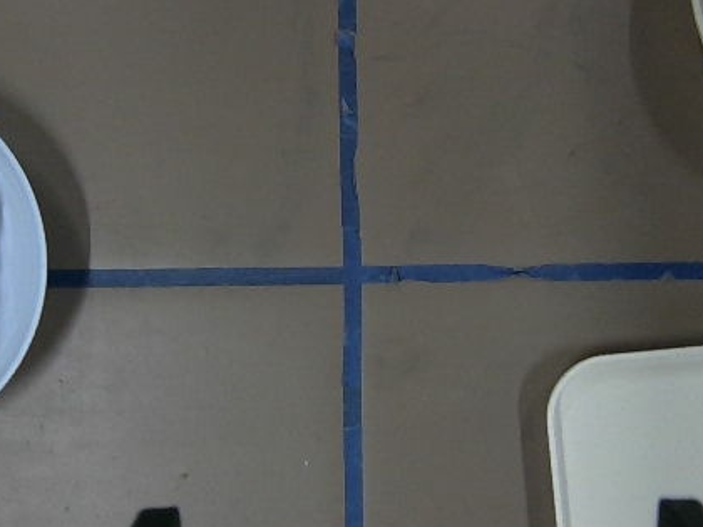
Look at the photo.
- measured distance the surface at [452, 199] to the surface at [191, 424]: 7.5 inches
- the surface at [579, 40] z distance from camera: 16.8 inches
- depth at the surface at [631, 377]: 17.0 inches
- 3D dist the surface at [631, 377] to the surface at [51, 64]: 14.4 inches
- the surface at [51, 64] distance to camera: 16.8 inches
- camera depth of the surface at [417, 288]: 17.0 inches
